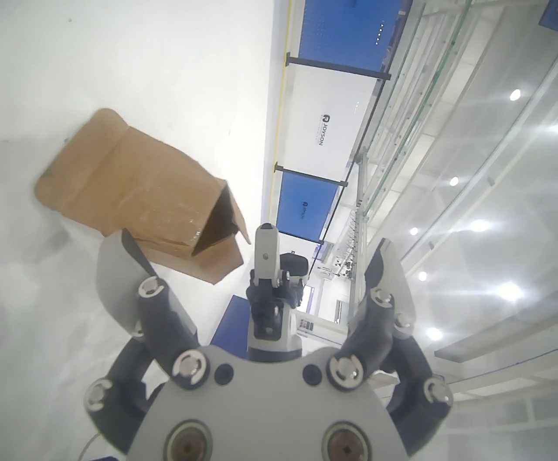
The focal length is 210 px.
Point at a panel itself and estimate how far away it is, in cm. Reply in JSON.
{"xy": [305, 199], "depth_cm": 378.3}
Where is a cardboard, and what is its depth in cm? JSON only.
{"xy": [113, 178], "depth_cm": 13.7}
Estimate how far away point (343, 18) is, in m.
2.089
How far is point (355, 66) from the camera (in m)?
2.333
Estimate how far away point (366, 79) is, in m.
2.398
